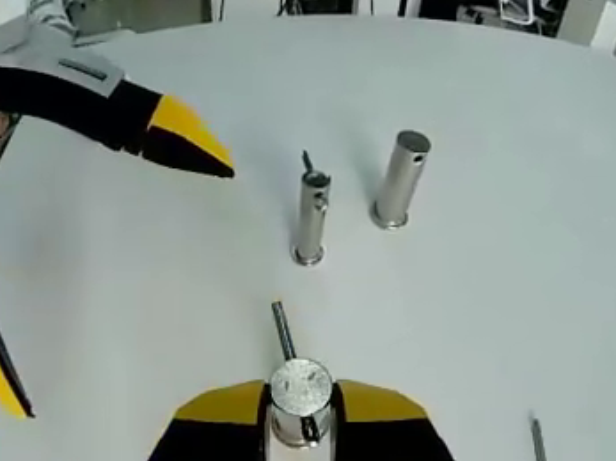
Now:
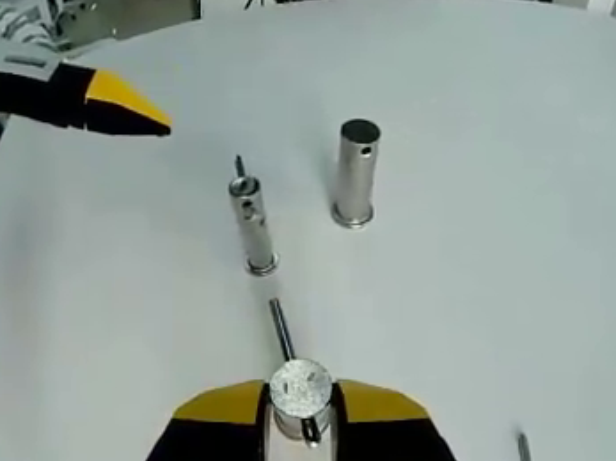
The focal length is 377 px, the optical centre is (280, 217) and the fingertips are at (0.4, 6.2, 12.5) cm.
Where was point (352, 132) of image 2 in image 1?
[407, 141]
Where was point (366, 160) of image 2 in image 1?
[416, 168]
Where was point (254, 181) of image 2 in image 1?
[325, 177]
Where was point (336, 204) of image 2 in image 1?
[375, 207]
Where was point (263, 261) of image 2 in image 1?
[311, 252]
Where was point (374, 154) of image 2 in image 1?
[422, 163]
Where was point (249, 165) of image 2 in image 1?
[314, 162]
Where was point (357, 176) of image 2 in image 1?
[403, 182]
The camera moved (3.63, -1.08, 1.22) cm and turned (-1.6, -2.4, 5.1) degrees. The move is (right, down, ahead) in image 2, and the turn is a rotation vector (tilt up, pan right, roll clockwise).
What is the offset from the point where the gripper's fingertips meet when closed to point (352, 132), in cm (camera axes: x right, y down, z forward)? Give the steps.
In image 1: (407, 141)
Lens distortion: small
Corrected for the turn = (407, 141) rotated by (1.6, 2.4, -5.1) degrees = (418, 117)
Shift in x = 418 - 352 = 66 px
Pixels from centre = 418 - 280 = 138 px
Depth = (focal length · move right - pixels from centre · move ahead) / shift = (377 · 3.63 - 138 · 1.22) / 66 = (1368.51 - 168.36) / 66 = 1200.15 / 66 = 18.2 cm
Right of the camera ≈ 3.6 cm
Down from the camera ≈ -4.3 cm
Offset = (right, down, depth) - fingertips = (3.6, -4.3, 18.2) - (0.4, 6.2, 12.5) = (3.2, -10.5, 5.7) cm
Is that point where the fingertips would close? no
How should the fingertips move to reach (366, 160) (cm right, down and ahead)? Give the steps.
In image 1: (416, 168)
Lens distortion: too large to triangulate
Depth by eye ≈ 17.9 cm
Right of the camera = (x - centre x) · depth / focal length = (366 - 280) · 17.9 / 377 = 4.1 cm
Down from the camera = (y - centre y) · depth / focal length = (160 - 217) · 17.9 / 377 = -2.7 cm
Offset = (right, down, depth) - fingertips = (4.1, -2.7, 17.9) - (0.4, 6.2, 12.5) = (3.7, -8.9, 5.4) cm
Is that point where the fingertips would close? no
